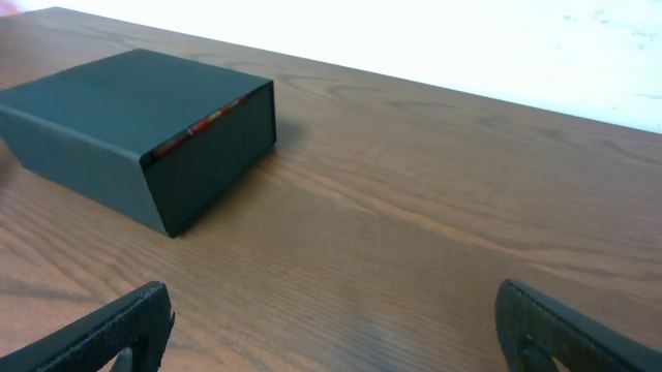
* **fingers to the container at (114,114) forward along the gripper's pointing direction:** 21.8 centimetres
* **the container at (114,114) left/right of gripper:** Left
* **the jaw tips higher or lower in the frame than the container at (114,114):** Lower
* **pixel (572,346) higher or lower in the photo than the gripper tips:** Lower
